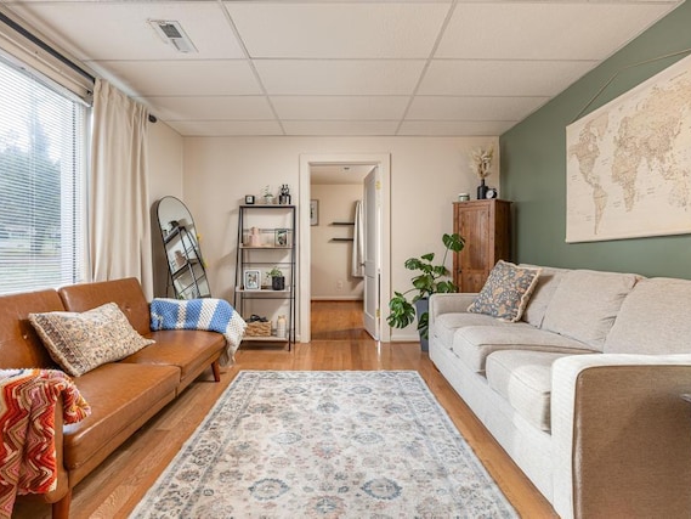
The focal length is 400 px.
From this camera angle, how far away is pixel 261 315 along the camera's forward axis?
4589mm

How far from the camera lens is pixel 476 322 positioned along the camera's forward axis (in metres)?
2.97

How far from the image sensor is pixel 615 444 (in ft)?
4.58

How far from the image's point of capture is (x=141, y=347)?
2.52 meters

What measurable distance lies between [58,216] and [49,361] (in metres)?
1.14

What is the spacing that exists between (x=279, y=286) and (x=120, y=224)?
1715 millimetres

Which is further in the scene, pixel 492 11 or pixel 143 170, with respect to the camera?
pixel 143 170

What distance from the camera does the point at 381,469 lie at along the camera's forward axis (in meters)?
1.89

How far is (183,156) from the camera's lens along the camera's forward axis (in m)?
4.53

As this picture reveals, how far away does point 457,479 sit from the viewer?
181cm

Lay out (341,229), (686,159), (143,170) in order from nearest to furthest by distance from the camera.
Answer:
(686,159) < (143,170) < (341,229)

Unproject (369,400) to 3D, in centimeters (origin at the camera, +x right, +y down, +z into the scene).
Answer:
(16, 96, 276)

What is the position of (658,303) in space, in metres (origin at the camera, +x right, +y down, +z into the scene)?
(1.45, 0.20, 1.91)

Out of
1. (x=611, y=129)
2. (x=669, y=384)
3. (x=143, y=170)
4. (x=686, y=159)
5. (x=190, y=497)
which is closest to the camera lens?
(x=669, y=384)

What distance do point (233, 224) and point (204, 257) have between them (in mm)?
496

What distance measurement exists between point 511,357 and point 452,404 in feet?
2.74

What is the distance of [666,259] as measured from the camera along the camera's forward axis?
89.5 inches

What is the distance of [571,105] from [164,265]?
3919mm

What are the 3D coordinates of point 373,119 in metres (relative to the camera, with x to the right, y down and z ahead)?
(0.27, -1.36, 3.94)

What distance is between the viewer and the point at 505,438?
2.01m

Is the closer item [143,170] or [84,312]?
[84,312]

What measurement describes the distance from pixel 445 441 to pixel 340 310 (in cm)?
487
